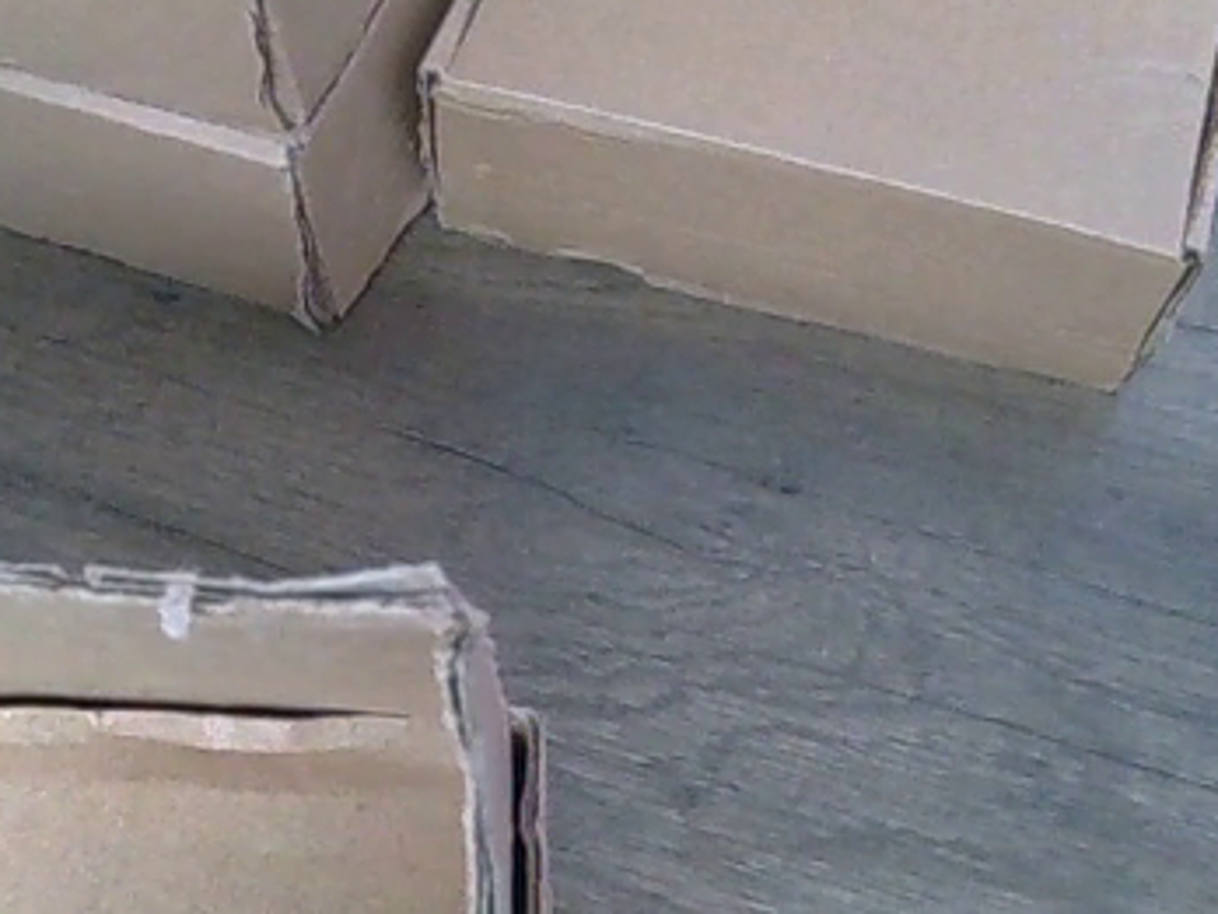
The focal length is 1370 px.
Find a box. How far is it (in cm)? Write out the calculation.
Position in the image: (897, 120)
Edge pixels: (443, 33), (1215, 187)
Span in pixels = √((1215 − 443)² + (187 − 33)²) = 787 px
True span ≈ 18.0 cm
Depth = focal length × true span ÷ span in pixels = 1370 × 18.0 ÷ 787 = 31.3 cm
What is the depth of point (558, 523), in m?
0.331
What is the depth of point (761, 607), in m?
0.318
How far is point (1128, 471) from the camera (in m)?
0.329
